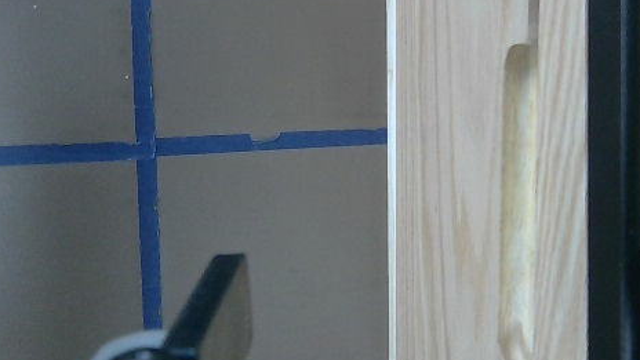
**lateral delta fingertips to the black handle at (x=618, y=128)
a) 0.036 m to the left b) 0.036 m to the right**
b)

